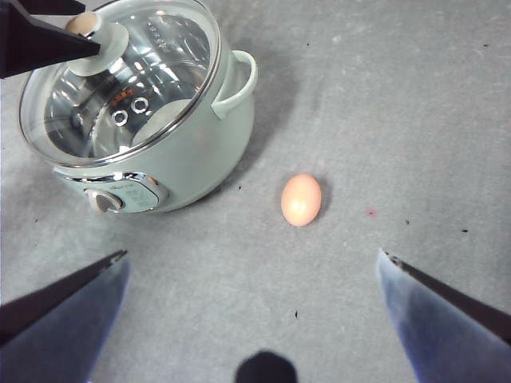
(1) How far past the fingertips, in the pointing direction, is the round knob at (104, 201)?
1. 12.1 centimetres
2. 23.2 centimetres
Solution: 2
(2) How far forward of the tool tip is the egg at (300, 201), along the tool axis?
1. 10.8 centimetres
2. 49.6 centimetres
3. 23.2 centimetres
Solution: 3
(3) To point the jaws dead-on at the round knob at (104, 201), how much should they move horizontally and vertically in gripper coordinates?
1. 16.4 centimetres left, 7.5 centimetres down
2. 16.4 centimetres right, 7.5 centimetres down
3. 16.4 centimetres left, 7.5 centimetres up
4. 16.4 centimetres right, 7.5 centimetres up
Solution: 1
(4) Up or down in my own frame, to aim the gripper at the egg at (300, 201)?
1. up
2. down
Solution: 2
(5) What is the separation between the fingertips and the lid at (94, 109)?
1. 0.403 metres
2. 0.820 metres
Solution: 1
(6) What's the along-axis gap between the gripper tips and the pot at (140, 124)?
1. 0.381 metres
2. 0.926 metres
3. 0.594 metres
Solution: 1
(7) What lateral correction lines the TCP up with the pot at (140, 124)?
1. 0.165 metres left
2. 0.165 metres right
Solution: 1
